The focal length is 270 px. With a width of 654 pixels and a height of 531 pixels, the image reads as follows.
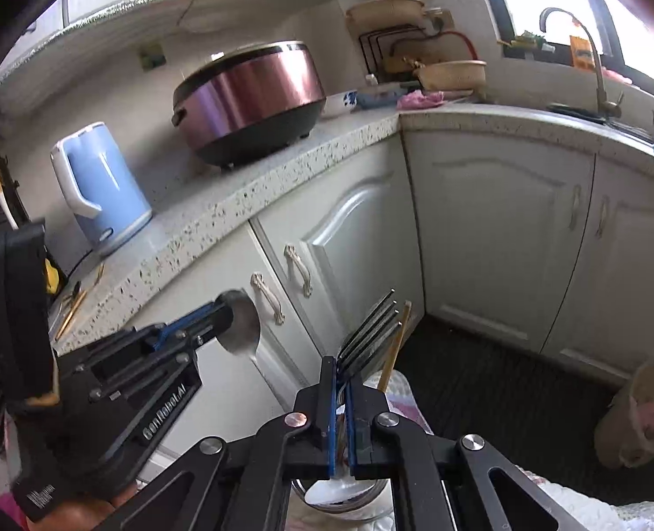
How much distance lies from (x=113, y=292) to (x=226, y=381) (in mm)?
240

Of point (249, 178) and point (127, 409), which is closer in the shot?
point (127, 409)

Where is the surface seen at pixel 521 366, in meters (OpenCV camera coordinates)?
(0.665, 0.324, 0.705)

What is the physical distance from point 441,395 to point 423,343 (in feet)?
0.697

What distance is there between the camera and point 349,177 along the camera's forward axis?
50.3 cm

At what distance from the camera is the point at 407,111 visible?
0.556 m

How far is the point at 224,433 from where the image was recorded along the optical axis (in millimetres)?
402

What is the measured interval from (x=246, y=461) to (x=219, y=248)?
0.320 m

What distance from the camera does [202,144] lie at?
1.524ft

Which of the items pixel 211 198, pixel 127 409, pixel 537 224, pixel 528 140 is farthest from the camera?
pixel 537 224

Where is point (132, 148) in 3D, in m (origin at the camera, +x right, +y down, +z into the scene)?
(-0.520, -0.332, 0.546)

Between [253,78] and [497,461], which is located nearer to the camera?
[497,461]

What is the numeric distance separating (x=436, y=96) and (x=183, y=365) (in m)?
0.698

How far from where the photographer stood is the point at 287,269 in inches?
17.50

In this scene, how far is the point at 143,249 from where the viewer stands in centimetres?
29.6

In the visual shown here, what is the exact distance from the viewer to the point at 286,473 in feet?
0.198

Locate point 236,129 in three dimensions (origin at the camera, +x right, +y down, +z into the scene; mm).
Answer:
(-154, -236, 409)

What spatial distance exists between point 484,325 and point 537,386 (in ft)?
0.962

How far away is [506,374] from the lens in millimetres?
709

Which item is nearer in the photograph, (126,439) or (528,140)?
(126,439)

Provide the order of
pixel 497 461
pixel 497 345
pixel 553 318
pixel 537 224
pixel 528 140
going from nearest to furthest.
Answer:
pixel 497 461 → pixel 528 140 → pixel 537 224 → pixel 553 318 → pixel 497 345

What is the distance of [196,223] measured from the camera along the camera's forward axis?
0.973 feet

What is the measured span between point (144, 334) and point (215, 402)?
311 millimetres
